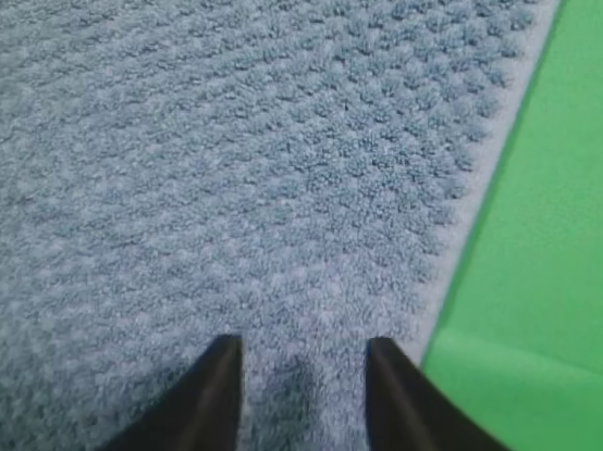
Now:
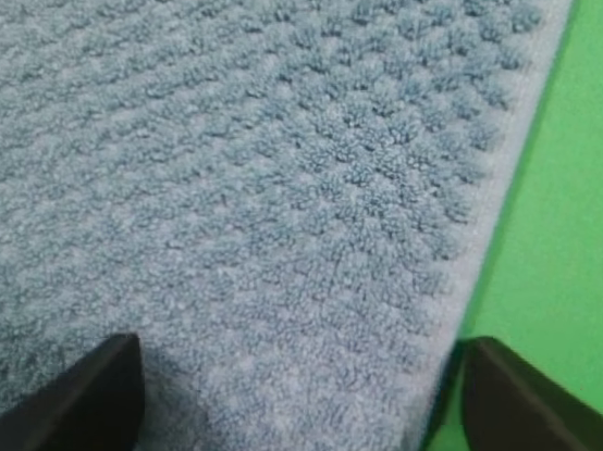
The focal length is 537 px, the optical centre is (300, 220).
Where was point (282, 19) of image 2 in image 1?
[339, 13]
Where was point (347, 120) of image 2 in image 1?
[385, 90]
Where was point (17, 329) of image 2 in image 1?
[129, 238]
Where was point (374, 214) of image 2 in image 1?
[402, 162]
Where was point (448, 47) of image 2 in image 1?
[463, 39]
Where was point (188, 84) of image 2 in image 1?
[266, 60]
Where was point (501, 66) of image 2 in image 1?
[501, 55]
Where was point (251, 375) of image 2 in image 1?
[304, 279]
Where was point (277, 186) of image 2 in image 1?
[329, 138]
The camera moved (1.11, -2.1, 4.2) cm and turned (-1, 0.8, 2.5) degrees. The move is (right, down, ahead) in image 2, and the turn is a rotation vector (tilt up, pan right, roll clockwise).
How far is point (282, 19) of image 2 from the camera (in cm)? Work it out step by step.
In image 1: (339, 13)
Lens distortion: small
Corrected for the turn = (339, 13) rotated by (1, -0.8, -2.5) degrees = (322, 1)
Parallax in x = 322 - 282 = 40 px
Pixels from centre = 322 - 300 = 22 px
Depth = (focal length * move right - pixels from centre * move ahead) / parallax = (537 * 1.11 - 22 * 4.2) / 40 = (596.07 - 92.4) / 40 = 503.67 / 40 = 12.6 cm
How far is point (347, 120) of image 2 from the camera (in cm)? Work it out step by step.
In image 1: (385, 90)
Lens distortion: small
Corrected for the turn = (385, 90) rotated by (1, -0.8, -2.5) degrees = (372, 77)
Parallax in y = 77 - 120 = -43 px
Pixels from centre = 77 - 220 = -143 px
Depth = (focal length * move down - pixels from centre * move ahead) / parallax = (537 * (-2.1) - (-143) * 4.2) / (-43) = (-1127.7 - (-600.6)) / (-43) = -527.1 / (-43) = 12.3 cm
